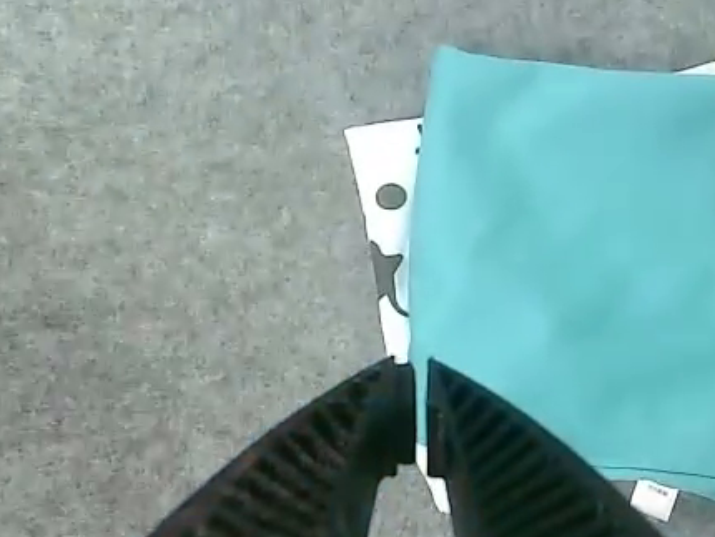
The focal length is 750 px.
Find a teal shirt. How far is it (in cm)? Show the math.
Position in the image: (675, 263)
Opposite edges: (644, 476), (701, 76)
Apparent size = √((701 − 644)² + (476 − 76)²) = 404 px
Real size ≈ 13.1 cm
Depth = focal length × real size / apparent size = 750 × 13.1 / 404 = 24.3 cm
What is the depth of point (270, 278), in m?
0.29
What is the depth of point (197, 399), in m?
0.29
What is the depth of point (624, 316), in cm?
25.4
